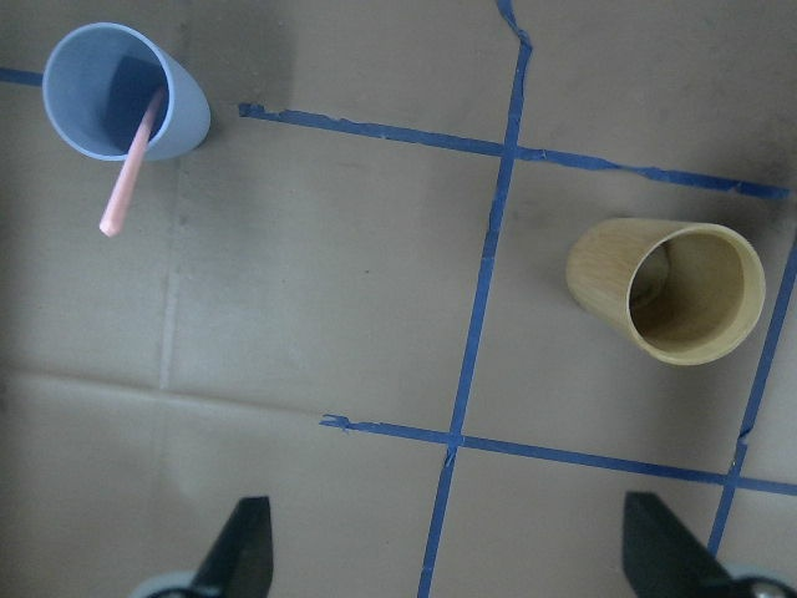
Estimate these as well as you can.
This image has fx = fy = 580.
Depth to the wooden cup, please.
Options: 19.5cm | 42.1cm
42.1cm
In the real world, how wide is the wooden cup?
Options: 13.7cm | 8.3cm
8.3cm
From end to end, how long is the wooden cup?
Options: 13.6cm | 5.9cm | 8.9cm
13.6cm
